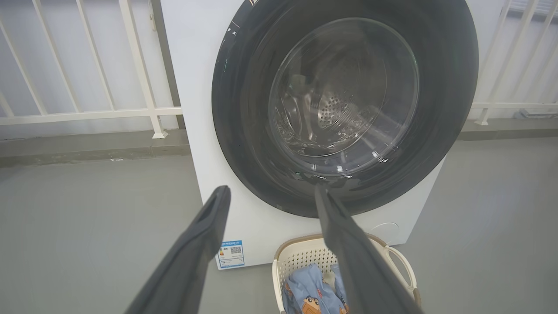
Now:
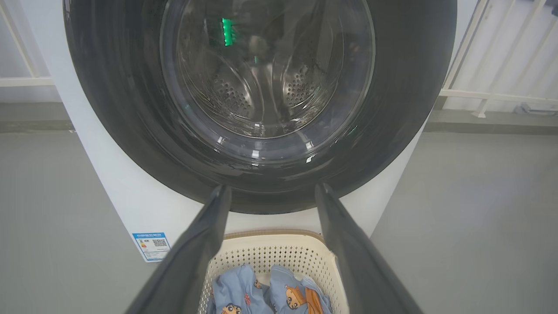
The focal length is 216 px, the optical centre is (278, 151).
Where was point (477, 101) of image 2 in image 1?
[479, 110]
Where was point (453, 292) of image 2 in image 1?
[487, 278]
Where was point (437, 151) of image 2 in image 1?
[450, 159]
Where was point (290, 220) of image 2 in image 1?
hidden
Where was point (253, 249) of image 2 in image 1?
[315, 251]
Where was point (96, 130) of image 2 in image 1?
[208, 155]
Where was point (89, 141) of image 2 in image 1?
[200, 165]
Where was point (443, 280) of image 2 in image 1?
[477, 269]
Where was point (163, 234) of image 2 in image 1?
[240, 242]
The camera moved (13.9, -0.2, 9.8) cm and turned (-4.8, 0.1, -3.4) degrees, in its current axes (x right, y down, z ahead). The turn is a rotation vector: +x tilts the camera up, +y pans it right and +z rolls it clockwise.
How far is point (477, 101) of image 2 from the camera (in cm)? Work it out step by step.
Match in image 1: (479, 110)
Lens distortion: too large to triangulate
Estimated depth ≈ 131.2 cm
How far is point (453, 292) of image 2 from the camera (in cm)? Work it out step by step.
Match in image 1: (487, 278)
Lens distortion: too large to triangulate
Estimated depth ≈ 50.2 cm
